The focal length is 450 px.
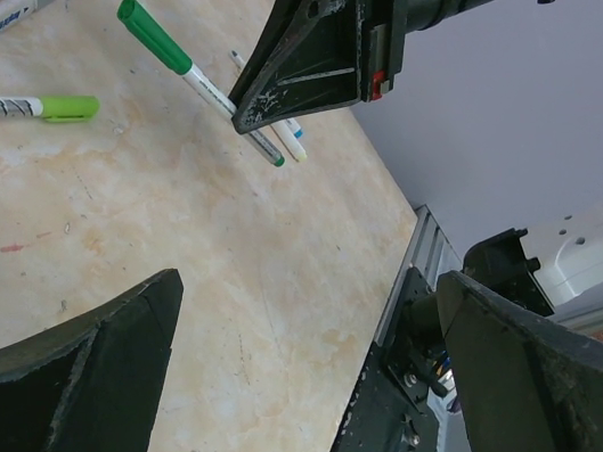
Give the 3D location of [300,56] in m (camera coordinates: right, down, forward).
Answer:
(-0.001, -0.097, 0.253)

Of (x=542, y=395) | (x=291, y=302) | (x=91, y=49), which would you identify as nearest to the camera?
(x=542, y=395)

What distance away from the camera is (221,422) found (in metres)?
0.256

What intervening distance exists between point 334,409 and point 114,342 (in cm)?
27.4

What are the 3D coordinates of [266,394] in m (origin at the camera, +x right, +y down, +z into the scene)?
(-0.023, 0.111, 0.292)

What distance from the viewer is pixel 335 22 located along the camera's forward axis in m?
0.247

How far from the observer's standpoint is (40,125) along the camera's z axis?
0.248 meters

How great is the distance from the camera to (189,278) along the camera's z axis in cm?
28.5

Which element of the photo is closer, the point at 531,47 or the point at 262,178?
the point at 262,178

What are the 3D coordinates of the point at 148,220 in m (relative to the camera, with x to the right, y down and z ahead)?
(-0.095, -0.004, 0.279)

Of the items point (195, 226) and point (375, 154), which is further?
point (375, 154)

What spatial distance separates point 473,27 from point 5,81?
1.989ft

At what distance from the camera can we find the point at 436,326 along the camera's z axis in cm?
45.7

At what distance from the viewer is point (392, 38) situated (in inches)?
9.67

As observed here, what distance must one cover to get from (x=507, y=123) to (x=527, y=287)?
36.5 cm

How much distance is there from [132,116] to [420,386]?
358 mm

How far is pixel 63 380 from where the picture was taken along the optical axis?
0.261 feet

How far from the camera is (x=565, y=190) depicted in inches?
26.67

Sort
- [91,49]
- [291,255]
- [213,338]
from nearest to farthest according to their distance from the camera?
[213,338] < [91,49] < [291,255]

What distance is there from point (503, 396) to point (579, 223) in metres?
0.351

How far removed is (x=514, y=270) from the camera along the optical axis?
0.399 meters

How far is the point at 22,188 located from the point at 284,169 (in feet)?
0.834

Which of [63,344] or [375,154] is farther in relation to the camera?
[375,154]
